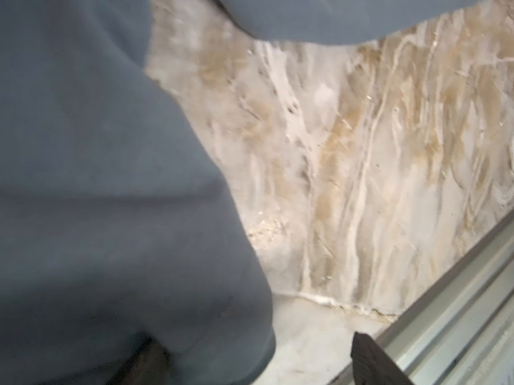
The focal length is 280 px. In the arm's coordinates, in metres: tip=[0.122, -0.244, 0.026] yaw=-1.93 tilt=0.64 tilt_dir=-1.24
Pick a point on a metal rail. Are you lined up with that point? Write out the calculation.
Metal rail: at (512, 243)
Spot straight below the gripper: (241, 339)
Error right in the picture ≈ 0.244 m
Error up in the picture ≈ 0.002 m
Picture right, in the arm's axes = (cos(yaw), sin(yaw)) = (cos(-1.93), sin(-1.93)) = (-0.352, -0.936)
Picture up, in the arm's axes = (-sin(yaw), cos(yaw)) = (0.936, -0.352)
Move = error right × picture right + error up × picture up = 0.244 × (-0.352, -0.936) + 0.002 × (0.936, -0.352) = (-0.084, -0.229) m
Goal = tip + move = (0.122, -0.244) + (-0.084, -0.229) = (0.038, -0.473) m
Distance to move = √((-0.084)² + (-0.229)²) = 0.244 m
Lined up (within 0.02 m)? 0.244 ≥ 0.02, so no
